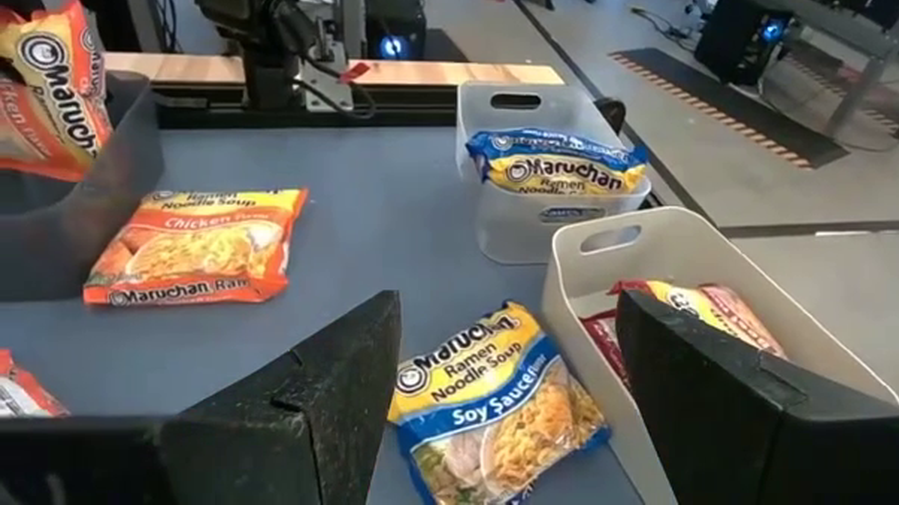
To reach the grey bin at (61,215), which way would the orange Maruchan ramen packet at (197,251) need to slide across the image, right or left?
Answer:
left
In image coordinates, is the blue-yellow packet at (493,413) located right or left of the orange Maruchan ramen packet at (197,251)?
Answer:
right
